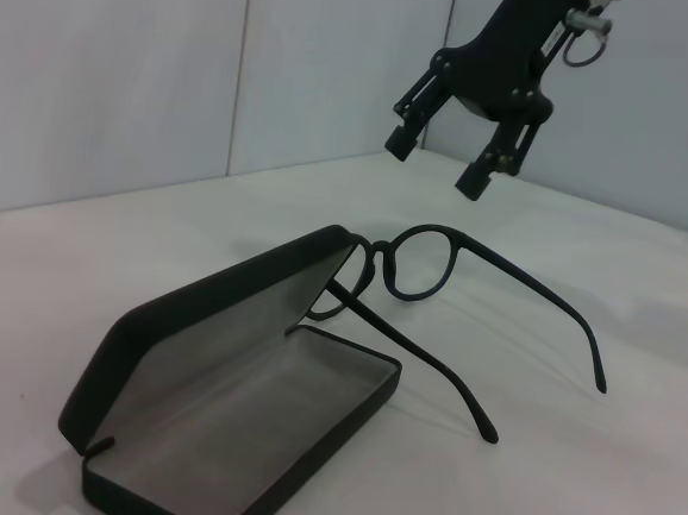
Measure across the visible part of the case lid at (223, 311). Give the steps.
Actual span ≈ 15.3 cm
Edge pixels: (65, 408), (349, 236)
Span in the image = √((349 - 65)² + (408 - 236)²) = 332 px
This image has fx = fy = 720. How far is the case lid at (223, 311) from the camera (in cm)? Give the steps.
Depth = focal length · actual span / span in the image = 720 · 15.3 / 332 = 33.2 cm
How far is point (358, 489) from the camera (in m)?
0.310
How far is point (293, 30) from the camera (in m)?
0.699
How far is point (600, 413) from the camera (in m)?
0.411
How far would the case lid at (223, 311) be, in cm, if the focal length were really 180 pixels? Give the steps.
Depth = focal length · actual span / span in the image = 180 · 15.3 / 332 = 8.3 cm
